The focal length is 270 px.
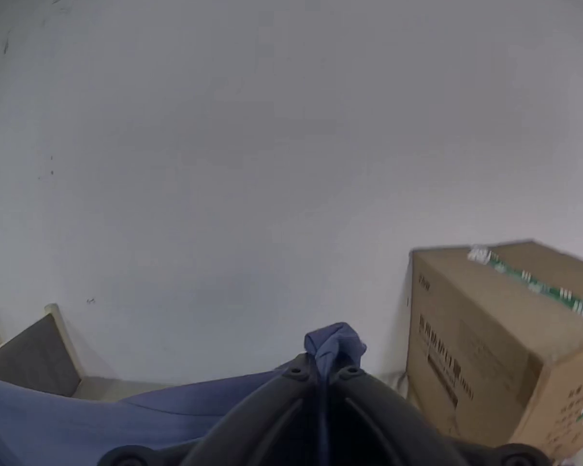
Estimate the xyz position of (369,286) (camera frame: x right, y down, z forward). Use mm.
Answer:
(259, 179, 883)

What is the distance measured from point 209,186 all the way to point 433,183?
72.0 cm

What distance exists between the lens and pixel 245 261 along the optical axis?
88.2 centimetres

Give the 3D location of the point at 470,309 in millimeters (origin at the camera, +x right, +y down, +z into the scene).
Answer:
(381, 164, 488)

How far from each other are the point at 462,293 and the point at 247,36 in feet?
3.162

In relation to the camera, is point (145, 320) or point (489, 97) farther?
point (145, 320)

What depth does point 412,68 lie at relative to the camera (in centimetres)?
72.9

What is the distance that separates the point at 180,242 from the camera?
0.878m

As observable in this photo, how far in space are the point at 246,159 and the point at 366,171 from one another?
0.370 metres

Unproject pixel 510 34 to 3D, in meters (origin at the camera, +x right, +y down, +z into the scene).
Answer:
(0.821, -0.799, 0.644)

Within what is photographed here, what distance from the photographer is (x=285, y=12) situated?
71.4cm

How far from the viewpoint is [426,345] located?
2.421 ft

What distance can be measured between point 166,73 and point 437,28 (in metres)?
0.934

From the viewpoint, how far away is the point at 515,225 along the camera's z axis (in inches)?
31.23

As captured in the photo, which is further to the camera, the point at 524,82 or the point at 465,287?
the point at 524,82

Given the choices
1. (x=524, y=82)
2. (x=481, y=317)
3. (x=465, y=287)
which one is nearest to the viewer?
(x=481, y=317)

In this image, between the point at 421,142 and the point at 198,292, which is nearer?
the point at 421,142

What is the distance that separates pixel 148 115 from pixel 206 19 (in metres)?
0.382

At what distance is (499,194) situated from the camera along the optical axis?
0.780 meters

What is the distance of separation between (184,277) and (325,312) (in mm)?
500

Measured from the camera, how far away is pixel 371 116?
0.775m

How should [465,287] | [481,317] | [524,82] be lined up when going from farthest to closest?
[524,82] > [465,287] > [481,317]

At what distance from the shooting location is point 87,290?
0.936 metres
